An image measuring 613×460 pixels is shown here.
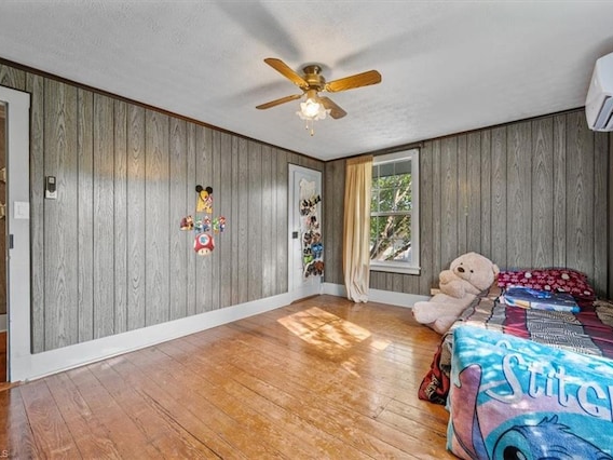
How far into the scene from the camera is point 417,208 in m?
4.02

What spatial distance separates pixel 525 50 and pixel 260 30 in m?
1.81

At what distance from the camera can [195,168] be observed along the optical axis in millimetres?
3229

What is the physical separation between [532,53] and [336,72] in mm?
1385

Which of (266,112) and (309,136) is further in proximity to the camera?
(309,136)

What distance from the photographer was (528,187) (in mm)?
3207

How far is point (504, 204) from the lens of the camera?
335 cm

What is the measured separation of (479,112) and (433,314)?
2255mm

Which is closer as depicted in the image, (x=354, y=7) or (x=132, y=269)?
(x=354, y=7)

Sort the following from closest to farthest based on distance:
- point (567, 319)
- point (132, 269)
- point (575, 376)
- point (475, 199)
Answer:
point (575, 376), point (567, 319), point (132, 269), point (475, 199)

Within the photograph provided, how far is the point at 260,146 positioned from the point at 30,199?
2525mm

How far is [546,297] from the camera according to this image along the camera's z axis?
8.39 ft

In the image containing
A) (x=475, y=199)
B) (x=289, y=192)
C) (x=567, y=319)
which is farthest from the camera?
(x=289, y=192)

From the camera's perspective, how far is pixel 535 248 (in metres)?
3.16

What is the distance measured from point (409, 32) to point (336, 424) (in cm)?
244

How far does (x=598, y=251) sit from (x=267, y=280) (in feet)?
12.4

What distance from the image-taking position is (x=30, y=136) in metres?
2.20

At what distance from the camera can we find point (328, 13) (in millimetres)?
1605

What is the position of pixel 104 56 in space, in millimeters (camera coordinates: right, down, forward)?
(-1463, -1252, 2033)

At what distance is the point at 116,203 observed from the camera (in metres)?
2.63

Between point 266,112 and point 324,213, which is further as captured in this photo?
point 324,213

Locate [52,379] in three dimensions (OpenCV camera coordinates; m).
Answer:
(-1.96, 1.15, 2.17)

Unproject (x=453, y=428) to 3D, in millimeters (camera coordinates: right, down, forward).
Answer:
(758, 1020, 1441)
